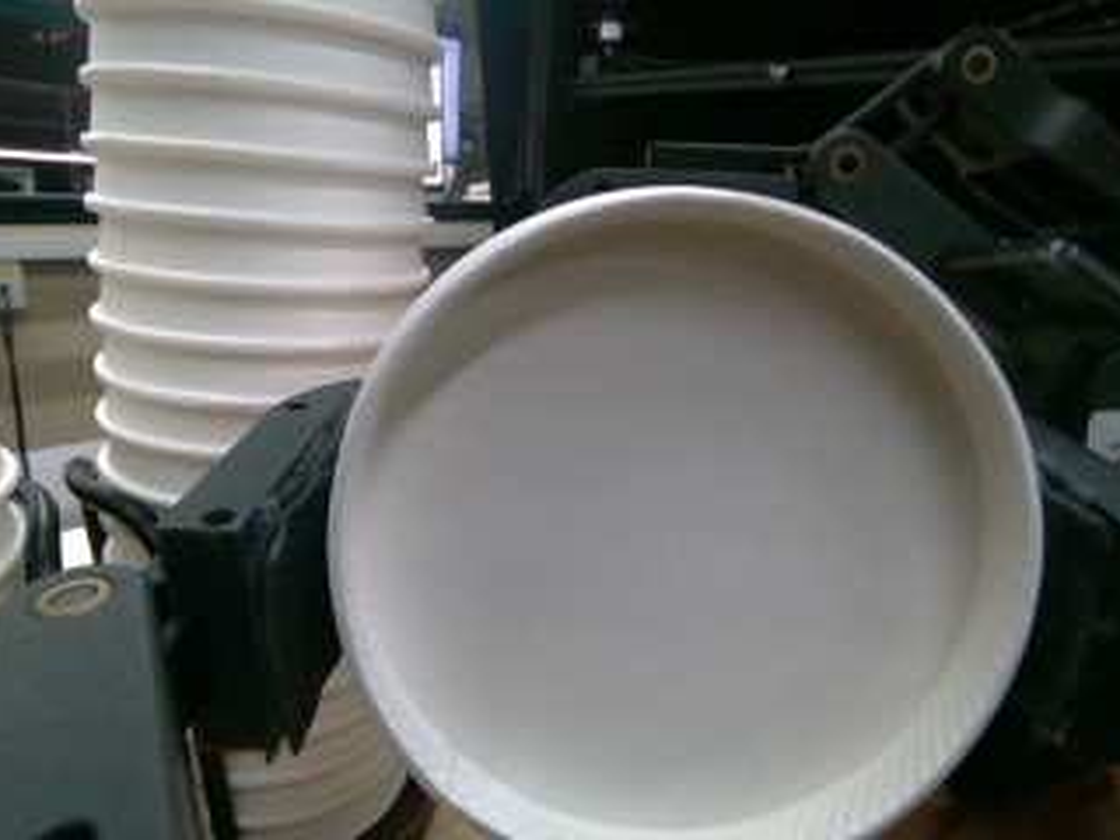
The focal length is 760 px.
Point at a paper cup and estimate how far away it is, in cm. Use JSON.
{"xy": [684, 509], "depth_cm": 8.2}
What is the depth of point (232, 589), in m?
0.07
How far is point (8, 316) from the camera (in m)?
1.31
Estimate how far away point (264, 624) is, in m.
0.07
